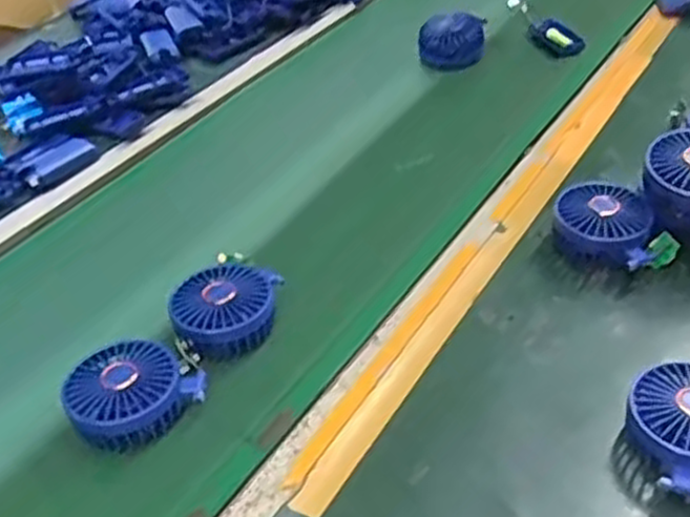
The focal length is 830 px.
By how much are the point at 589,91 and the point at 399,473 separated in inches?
22.70

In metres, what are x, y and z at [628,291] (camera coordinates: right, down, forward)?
(0.249, 0.029, 0.721)

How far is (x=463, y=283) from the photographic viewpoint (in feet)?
2.358

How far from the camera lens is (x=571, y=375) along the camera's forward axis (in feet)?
2.175

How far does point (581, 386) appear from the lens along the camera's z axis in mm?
657

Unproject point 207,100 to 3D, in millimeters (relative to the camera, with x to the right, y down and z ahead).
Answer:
(-170, -195, 1038)

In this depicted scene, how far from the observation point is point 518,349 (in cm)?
68.5

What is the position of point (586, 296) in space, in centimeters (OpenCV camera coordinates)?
(21.3, 3.4, 72.4)

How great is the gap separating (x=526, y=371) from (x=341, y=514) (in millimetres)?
198

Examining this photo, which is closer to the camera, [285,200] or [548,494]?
[548,494]

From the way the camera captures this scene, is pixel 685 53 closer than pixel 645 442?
No

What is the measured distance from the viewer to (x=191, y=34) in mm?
1165

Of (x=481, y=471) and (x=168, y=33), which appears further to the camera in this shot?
(x=168, y=33)

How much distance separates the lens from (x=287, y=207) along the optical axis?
964 millimetres

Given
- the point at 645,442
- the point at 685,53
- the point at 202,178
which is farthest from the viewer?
the point at 685,53

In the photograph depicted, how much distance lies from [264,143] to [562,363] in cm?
44.0

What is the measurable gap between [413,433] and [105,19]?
35.05 inches

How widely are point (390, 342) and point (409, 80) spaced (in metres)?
0.495

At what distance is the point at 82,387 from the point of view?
0.636 meters

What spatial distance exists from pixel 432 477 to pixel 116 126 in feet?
2.021

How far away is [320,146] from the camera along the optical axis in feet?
3.259

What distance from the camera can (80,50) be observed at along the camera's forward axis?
3.436 ft

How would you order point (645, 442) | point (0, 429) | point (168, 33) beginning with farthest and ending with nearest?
point (168, 33) → point (0, 429) → point (645, 442)
